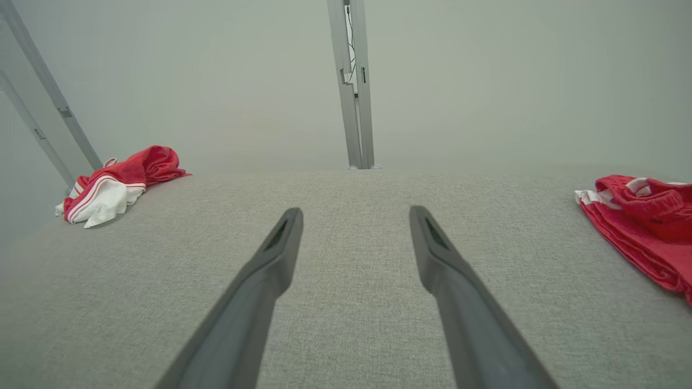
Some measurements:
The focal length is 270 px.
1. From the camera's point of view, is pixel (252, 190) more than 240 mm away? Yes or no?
yes
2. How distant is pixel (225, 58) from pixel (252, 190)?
476 mm
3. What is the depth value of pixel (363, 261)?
265 mm
